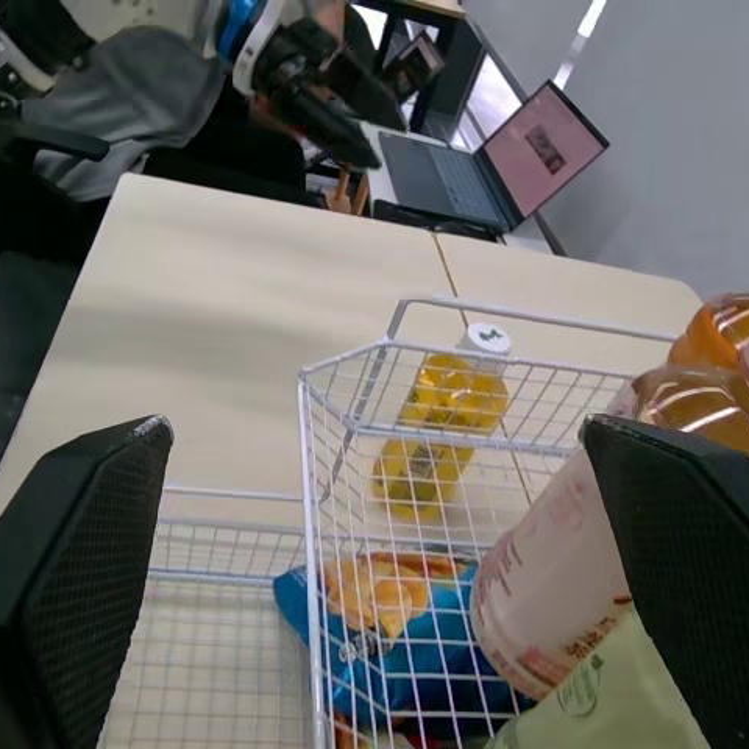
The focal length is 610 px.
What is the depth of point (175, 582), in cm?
36.4
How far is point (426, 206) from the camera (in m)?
1.07
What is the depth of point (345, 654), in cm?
25.8
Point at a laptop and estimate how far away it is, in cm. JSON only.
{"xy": [496, 186], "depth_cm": 120.5}
